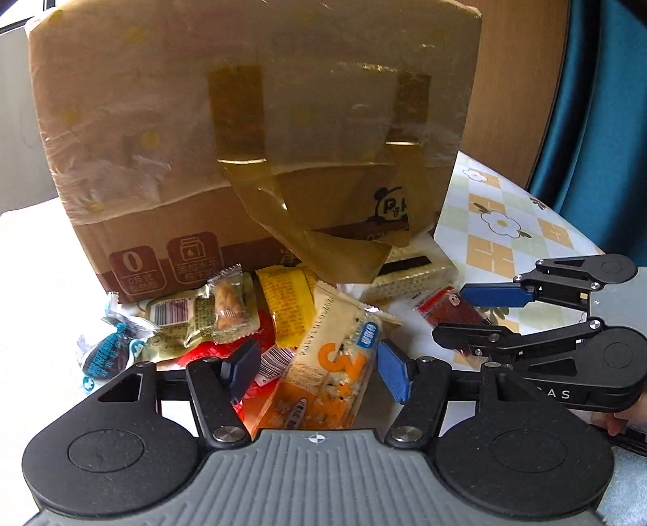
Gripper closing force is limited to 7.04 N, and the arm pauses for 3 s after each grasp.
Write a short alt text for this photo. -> Robot grippers near wrapped snacks and a box
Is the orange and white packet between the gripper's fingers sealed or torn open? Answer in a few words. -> It looks sealed
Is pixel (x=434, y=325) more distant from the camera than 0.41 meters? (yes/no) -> no
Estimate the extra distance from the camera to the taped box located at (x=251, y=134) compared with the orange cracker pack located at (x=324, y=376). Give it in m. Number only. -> 0.021
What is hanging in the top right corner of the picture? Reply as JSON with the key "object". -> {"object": "blue curtain"}
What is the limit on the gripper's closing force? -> The gripper's closing force is limited to 7.04 N.
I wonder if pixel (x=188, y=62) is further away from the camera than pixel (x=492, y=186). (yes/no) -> no
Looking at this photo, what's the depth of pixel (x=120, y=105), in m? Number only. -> 0.107
